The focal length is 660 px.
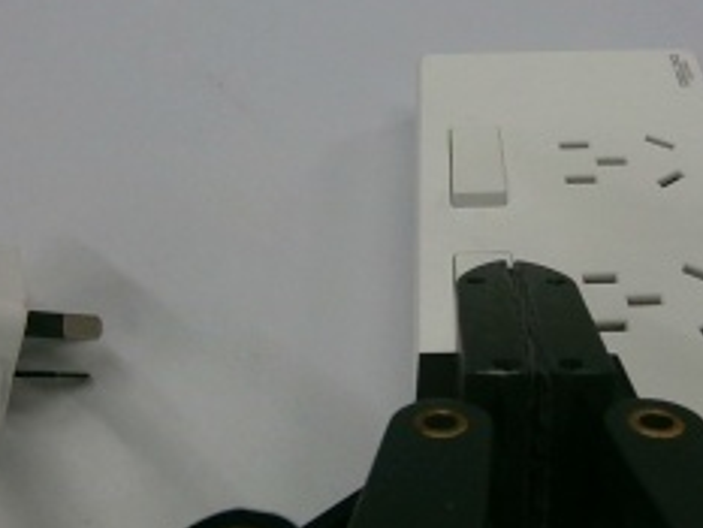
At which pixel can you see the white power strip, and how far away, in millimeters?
[617,288], 140 millimeters

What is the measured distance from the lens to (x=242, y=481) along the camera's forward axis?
0.502 ft

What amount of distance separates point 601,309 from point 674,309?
1.6 centimetres

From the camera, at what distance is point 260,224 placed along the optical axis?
0.199 metres

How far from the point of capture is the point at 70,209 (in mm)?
213

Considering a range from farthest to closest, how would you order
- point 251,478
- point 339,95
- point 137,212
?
point 339,95 > point 137,212 > point 251,478

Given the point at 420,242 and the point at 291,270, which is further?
the point at 291,270

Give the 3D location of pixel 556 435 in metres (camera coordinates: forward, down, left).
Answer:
(0.073, 0.020, -0.024)

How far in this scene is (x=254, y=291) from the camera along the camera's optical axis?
0.607 feet

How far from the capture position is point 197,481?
0.155 m

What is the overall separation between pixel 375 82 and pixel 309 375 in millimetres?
114

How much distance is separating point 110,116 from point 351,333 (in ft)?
0.410

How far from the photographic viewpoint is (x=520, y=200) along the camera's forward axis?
0.522 ft

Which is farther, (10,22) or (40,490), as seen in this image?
(10,22)

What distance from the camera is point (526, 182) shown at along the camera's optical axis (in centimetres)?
16.3

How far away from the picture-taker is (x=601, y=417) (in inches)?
2.70

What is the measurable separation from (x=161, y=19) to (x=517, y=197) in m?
0.178

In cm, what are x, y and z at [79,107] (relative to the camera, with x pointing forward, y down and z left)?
(24.4, -5.4, 9.2)
